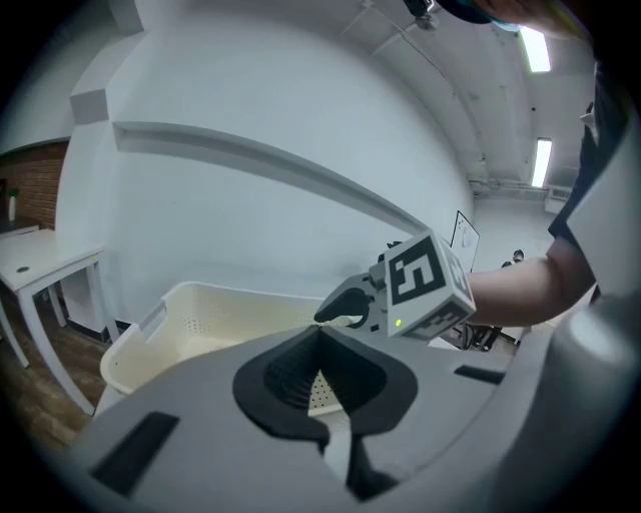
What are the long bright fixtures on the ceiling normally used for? They are used to light up the room.
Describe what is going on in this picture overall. A wide, fisheye view from a gripper's camera shows a room with white walls, ceiling lights and a wood-look floor. A cream plastic basket sits near the wall, and a person's bare arm reaches in from the right beside a second gripper with a black-and-white marker cube. A white table stands at the left.
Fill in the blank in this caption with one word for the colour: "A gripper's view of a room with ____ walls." White
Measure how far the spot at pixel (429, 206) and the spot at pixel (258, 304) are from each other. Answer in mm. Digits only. 2164
